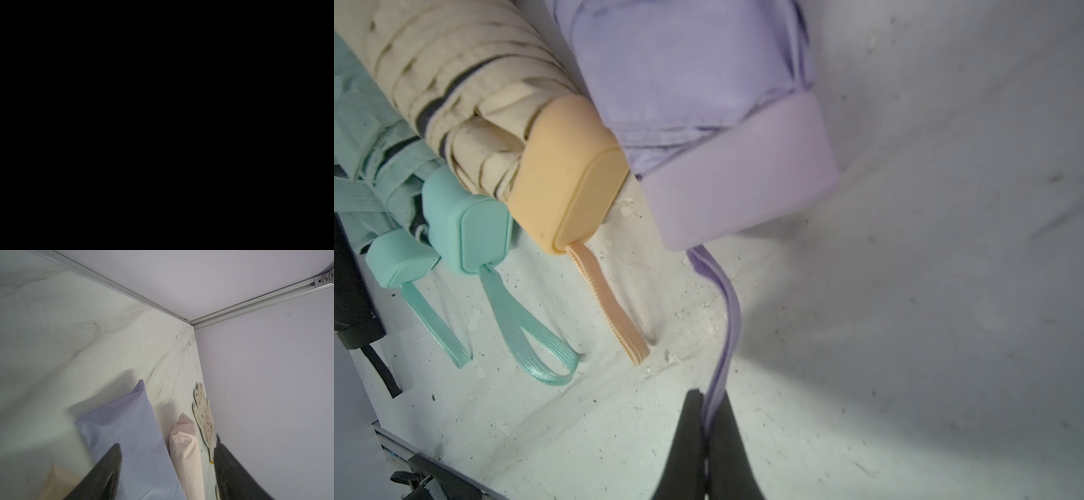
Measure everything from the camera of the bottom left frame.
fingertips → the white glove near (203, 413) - 35.5 cm
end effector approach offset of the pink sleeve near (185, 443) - 8.5 cm
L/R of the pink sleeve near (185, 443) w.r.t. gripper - Right
